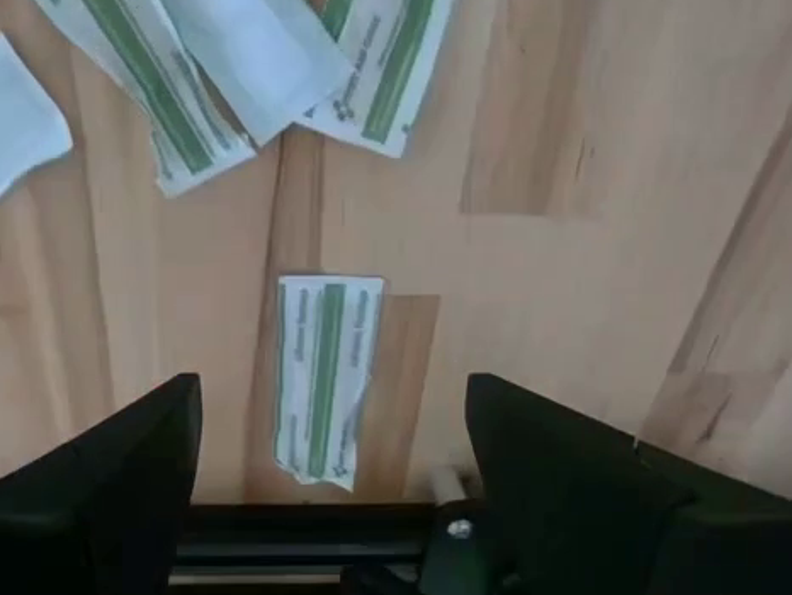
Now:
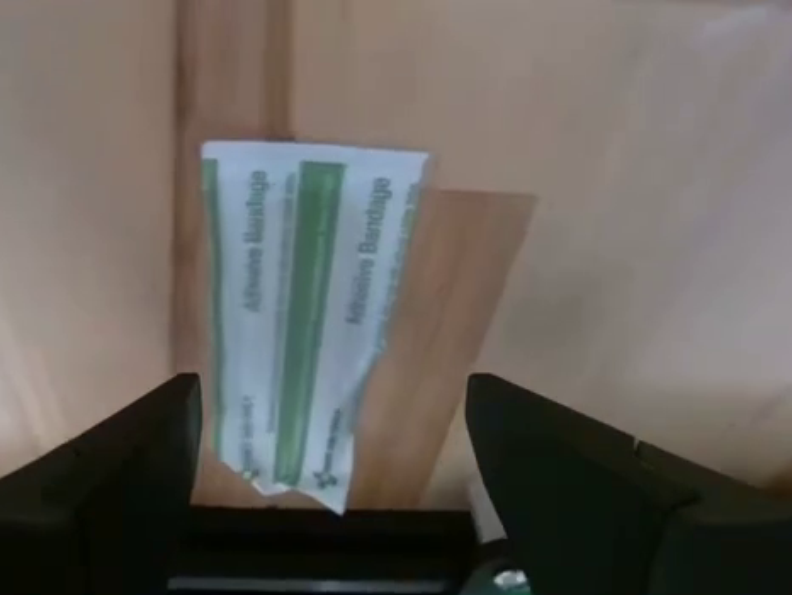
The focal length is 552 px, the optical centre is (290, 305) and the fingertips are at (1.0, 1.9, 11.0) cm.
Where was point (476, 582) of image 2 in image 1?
[438, 536]
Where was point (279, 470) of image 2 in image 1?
[311, 466]
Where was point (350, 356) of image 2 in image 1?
[352, 387]
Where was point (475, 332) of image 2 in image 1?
[420, 371]
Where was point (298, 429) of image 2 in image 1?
[323, 436]
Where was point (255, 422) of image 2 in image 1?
[297, 433]
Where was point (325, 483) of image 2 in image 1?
[340, 474]
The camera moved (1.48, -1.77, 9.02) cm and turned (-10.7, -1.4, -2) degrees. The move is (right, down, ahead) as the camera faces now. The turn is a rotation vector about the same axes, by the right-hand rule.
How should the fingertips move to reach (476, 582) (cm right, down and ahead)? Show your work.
Same point in image 1: (438, 536)
Lens distortion: small
Without the rotation = (438, 536) rotated by (10.7, 1.4, 2) degrees = (438, 428)
Disparity in y = 428 − 582 = -154 px
Pixels from centre = 428 − 305 = 123 px
Depth = (focal length × move down − pixels from centre × move ahead) / disparity = (552 × (-1.77) − 123 × 9.02) / (-154) = (-977.04 − 1109.46) / (-154) = -2086.5 / (-154) = 13.5 cm
Right of the camera = (x − centre x) × depth / focal length = (476 − 290) × 13.5 / 552 = 4.5 cm
Down from the camera = (y − centre y) × depth / focal length = (582 − 305) × 13.5 / 552 = 6.8 cm
From the fingertips = (right, down, depth) − fingertips = (4.5, 6.8, 13.5) − (1.0, 1.9, 11.0) = (3.5, 4.9, 2.5) cm
Would the fingertips close on that exact spot? no
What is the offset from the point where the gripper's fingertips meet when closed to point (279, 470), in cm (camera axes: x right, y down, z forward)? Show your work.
Same point in image 1: (311, 466)
Lens distortion: small
Without the rotation = (311, 466) rotated by (10.7, 1.4, 2) degrees = (320, 360)
Disparity in y = 360 − 470 = -110 px
Pixels from centre = 360 − 305 = 55 px
Depth = (focal length × move down − pixels from centre × move ahead) / disparity = (552 × (-1.77) − 55 × 9.02) / (-110) = (-977.04 − 496.1) / (-110) = -1473.14 / (-110) = 13.4 cm
Right of the camera = (x − centre x) × depth / focal length = (279 − 290) × 13.4 / 552 = -0.3 cm
Down from the camera = (y − centre y) × depth / focal length = (470 − 305) × 13.4 / 552 = 4.0 cm
From the fingertips = (right, down, depth) − fingertips = (-0.3, 4.0, 13.4) − (1.0, 1.9, 11.0) = (-1.3, 2.1, 2.4) cm
Would the fingertips close on that exact spot? no
